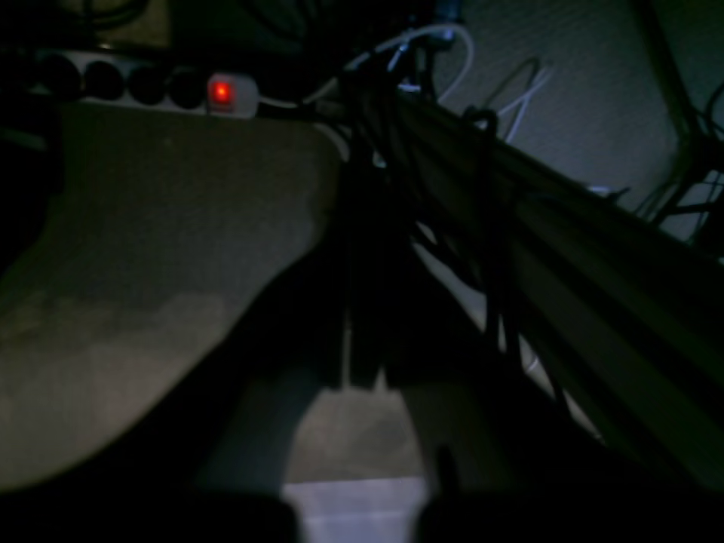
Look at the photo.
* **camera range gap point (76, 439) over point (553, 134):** 17.7 centimeters
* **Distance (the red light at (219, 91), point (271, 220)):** 22.7 centimeters
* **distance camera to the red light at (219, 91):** 44.7 centimeters
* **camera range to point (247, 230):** 64.2 centimeters
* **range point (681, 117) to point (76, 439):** 122.6 centimeters
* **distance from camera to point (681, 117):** 64.1 centimeters
